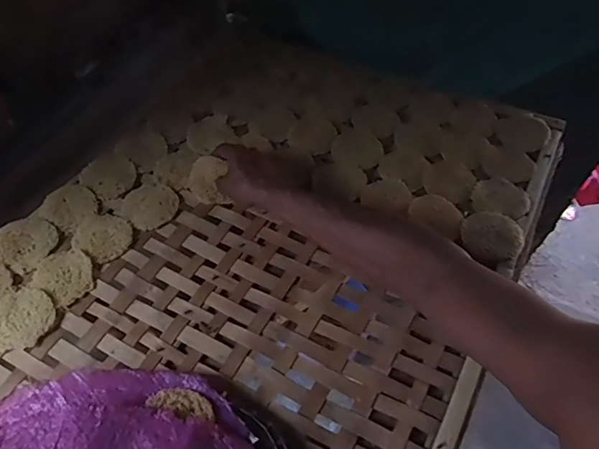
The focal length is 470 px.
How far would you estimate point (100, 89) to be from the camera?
1.00 metres

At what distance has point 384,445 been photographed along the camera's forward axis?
485 mm

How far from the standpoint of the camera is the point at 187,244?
0.64 meters

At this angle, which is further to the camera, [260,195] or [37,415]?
[260,195]

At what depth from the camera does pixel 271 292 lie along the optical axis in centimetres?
60.0

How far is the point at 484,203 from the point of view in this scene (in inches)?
26.18

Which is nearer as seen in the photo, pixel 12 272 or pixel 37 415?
pixel 37 415

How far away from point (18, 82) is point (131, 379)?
628 millimetres

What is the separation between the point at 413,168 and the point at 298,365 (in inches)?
13.31

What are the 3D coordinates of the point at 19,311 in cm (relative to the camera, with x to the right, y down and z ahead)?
(-33.8, 10.5, 57.2)

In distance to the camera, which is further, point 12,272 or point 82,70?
point 82,70

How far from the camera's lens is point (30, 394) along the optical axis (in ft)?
1.65

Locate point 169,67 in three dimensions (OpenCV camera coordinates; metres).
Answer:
(-0.311, -0.376, 1.128)

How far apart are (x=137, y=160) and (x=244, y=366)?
36.5cm

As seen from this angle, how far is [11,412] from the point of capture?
0.49 m

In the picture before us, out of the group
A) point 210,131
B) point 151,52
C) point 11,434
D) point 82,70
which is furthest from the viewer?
point 151,52

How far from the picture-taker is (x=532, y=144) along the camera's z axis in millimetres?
723

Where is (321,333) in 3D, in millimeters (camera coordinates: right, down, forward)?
(26, 131, 567)

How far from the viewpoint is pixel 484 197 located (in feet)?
2.20

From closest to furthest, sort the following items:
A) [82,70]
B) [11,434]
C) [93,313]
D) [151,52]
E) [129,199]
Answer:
[11,434] < [93,313] < [129,199] < [82,70] < [151,52]

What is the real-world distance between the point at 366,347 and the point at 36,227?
0.47m

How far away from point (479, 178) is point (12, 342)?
0.65 metres

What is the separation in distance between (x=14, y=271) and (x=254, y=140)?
38.0 cm
